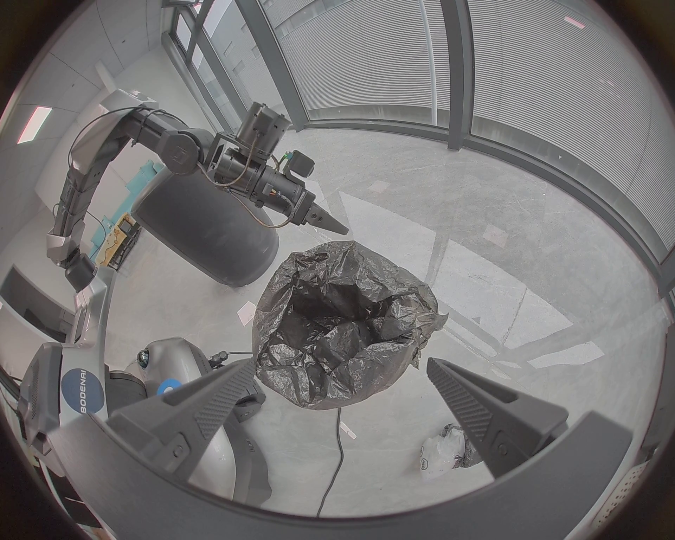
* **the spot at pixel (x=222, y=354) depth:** 42 centimeters
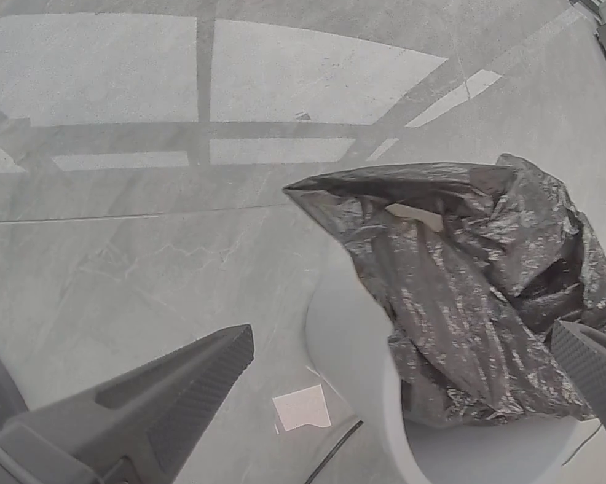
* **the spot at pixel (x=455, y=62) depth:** 51 centimeters
